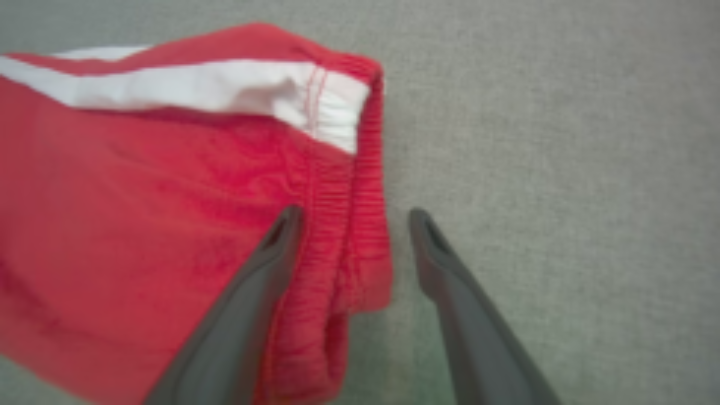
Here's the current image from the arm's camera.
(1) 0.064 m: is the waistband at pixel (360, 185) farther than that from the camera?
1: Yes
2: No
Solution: 1
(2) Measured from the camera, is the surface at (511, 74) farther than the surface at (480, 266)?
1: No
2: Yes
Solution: 2
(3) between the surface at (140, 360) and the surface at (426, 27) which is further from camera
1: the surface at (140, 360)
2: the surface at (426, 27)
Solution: 2
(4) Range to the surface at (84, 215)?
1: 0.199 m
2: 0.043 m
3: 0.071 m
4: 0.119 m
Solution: 4
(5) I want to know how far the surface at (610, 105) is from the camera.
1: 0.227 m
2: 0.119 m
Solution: 2
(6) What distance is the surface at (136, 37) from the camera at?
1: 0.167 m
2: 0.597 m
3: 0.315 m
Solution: 1
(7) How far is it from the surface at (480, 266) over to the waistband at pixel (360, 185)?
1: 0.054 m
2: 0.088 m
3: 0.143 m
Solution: 1
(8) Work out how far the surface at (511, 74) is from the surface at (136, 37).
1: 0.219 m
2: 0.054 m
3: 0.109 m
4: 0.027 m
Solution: 1
